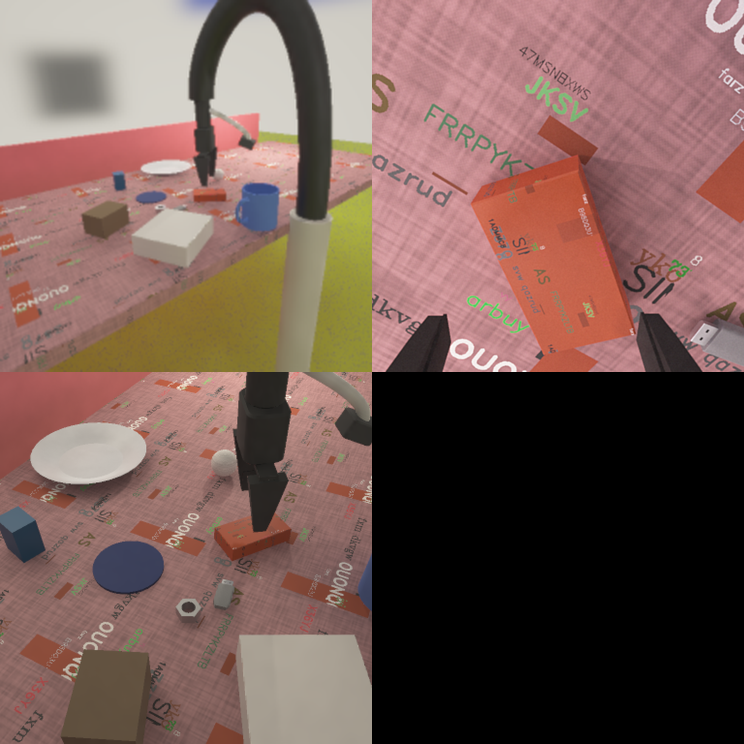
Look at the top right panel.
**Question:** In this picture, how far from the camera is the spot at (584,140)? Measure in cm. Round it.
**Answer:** Approximately 16 cm.

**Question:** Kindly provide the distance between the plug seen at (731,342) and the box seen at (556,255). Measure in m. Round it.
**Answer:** Looks like 0.11 m.

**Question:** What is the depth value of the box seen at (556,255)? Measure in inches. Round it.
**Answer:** The depth is 6 in.

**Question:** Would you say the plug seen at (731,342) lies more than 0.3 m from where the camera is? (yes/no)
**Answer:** no

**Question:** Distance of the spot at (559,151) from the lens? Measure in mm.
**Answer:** About 160 mm.

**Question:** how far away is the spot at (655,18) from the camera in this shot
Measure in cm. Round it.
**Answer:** Somewhere near 14 cm.

